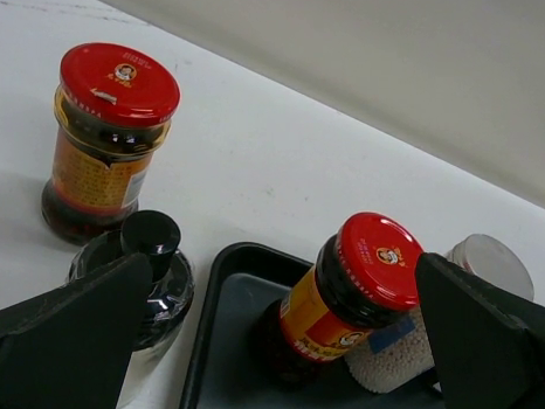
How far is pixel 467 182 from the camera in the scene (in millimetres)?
678

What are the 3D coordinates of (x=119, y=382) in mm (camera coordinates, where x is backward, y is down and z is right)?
(-128, 50, -42)

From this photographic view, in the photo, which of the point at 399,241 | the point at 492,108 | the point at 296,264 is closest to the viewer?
the point at 399,241

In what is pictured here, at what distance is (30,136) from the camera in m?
0.382

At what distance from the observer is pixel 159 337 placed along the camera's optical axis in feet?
0.709

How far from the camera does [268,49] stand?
2.018 feet

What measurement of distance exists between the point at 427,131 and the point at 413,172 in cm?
10.1

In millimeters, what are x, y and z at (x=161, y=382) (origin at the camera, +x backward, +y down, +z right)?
(-300, 117, -72)

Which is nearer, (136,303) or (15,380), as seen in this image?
(15,380)

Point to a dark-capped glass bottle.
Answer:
(157, 264)

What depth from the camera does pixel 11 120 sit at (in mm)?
384

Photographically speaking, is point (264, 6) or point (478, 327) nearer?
point (478, 327)

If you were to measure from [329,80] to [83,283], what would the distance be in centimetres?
57.3

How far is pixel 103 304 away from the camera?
119 millimetres

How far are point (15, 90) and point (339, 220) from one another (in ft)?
1.071

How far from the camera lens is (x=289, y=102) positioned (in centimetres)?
59.5

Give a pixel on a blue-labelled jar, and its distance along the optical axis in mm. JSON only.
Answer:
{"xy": [398, 348], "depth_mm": 324}

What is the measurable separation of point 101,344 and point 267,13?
0.541 m

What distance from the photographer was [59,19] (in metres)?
0.498
